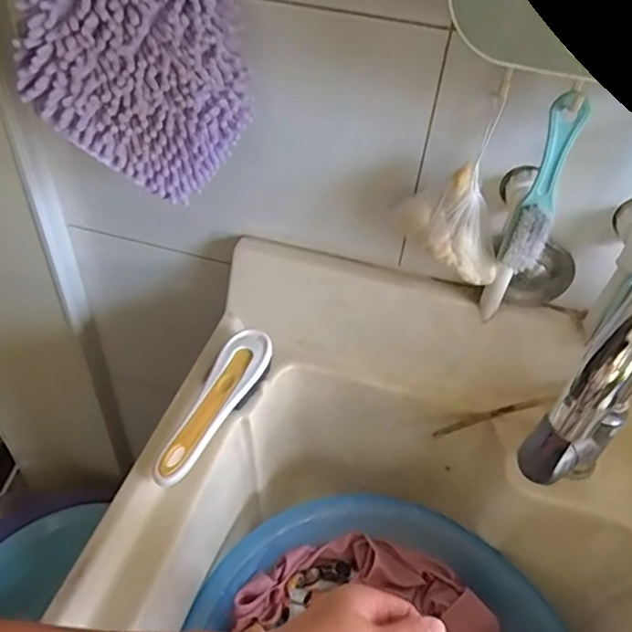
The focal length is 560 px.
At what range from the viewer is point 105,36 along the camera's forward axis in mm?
424

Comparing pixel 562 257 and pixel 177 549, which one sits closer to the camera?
pixel 177 549

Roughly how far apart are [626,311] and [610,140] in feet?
0.912

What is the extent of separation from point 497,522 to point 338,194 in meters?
0.387

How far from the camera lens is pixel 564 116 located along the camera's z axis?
436mm

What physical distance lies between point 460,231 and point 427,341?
15.4cm

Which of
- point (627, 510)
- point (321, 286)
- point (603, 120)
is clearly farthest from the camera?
point (321, 286)

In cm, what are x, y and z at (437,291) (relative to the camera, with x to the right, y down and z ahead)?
(13.3, -2.7, 61.3)

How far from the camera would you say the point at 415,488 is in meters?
0.694

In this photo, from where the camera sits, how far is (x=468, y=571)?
60.3cm

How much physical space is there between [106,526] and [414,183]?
416mm

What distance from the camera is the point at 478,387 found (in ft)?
1.984

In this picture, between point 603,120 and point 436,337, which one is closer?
point 603,120

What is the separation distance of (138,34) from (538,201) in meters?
0.349

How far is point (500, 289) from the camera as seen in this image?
566mm

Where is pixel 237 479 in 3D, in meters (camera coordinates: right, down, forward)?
(-0.084, 0.176, 0.605)

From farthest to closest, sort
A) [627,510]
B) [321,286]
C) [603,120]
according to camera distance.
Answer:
[321,286] → [627,510] → [603,120]

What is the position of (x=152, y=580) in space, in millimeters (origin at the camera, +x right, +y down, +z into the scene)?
(-134, 216, 458)

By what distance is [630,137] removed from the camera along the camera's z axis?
468 mm

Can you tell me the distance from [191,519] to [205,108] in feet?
1.189

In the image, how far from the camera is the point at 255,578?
22.55 inches

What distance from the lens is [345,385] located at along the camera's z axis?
64.3cm

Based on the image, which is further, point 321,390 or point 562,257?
point 321,390
